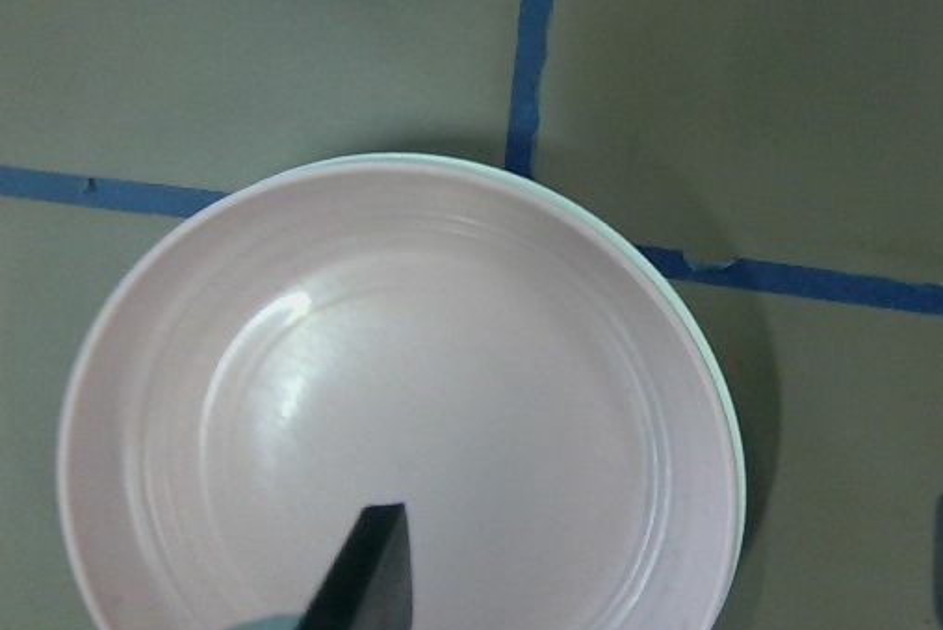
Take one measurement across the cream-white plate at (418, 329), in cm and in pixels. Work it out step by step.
Physical span ~ 21.5 cm
Edge pixels: (65, 404), (730, 404)
Apparent span = 730 - 65 = 665 px
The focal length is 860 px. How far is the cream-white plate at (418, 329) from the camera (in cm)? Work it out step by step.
Distance = focal length * physical span / apparent span = 860 * 21.5 / 665 = 27.8 cm
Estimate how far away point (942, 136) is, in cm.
28.1
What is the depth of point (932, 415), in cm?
28.8
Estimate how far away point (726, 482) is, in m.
0.269
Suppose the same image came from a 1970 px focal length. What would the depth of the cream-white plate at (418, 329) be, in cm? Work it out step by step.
Distance = focal length * physical span / apparent span = 1970 * 21.5 / 665 = 63.7 cm
